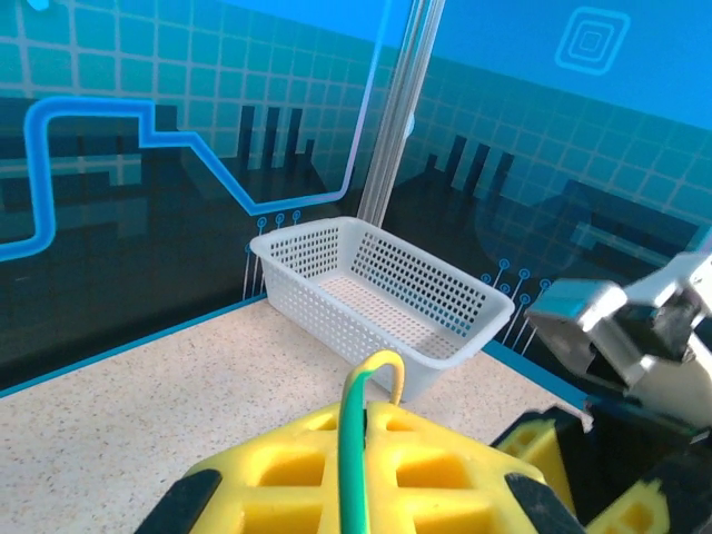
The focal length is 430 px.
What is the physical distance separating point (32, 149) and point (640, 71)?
0.70 metres

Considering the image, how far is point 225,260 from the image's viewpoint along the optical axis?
0.64 m

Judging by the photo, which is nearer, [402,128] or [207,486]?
[207,486]

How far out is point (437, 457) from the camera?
0.232 ft

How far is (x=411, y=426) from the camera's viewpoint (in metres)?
0.08

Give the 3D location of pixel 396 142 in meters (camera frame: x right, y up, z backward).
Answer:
(0.074, 0.223, -0.784)

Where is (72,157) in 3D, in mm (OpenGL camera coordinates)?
(-274, 105, -415)

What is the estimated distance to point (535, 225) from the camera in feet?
2.25

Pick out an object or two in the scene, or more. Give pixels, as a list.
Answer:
- yellow-green cable (354,417)

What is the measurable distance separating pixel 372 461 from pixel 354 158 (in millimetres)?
734

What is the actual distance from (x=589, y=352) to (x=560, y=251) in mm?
541

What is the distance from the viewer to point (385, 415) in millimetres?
82

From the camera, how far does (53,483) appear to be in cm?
37.8

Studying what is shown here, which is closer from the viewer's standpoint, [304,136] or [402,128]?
[304,136]

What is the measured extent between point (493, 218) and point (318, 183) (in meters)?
0.30

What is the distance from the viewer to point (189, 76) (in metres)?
0.47

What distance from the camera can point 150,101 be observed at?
44.9 cm

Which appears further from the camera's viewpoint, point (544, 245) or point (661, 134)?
point (544, 245)
